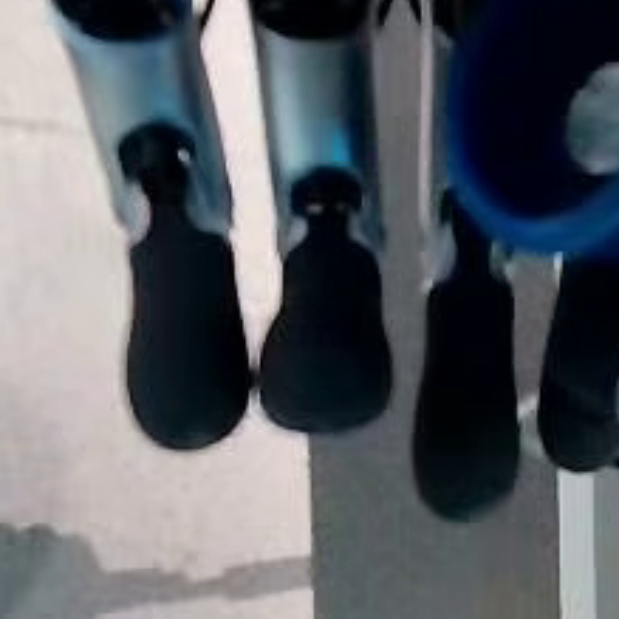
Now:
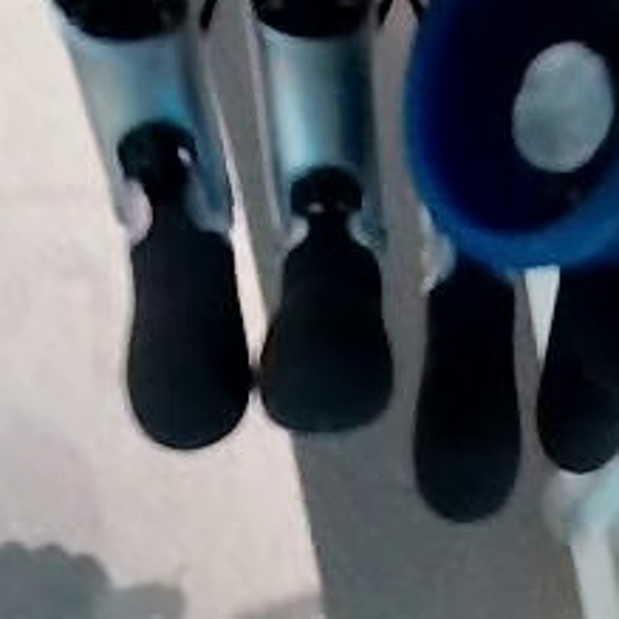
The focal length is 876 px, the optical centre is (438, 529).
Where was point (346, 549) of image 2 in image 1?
[337, 525]
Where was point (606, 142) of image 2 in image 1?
on the gripper
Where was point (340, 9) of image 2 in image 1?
on the gripper
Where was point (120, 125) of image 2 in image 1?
on the gripper
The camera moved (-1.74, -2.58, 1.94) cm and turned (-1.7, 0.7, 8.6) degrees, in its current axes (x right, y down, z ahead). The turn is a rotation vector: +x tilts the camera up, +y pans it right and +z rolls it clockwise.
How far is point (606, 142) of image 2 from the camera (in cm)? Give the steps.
Match in image 1: it moves with the camera, so can't triangulate
Depth ~ 8.5 cm
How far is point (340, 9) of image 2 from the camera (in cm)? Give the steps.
Match in image 1: it moves with the camera, so can't triangulate
Depth ~ 11.7 cm
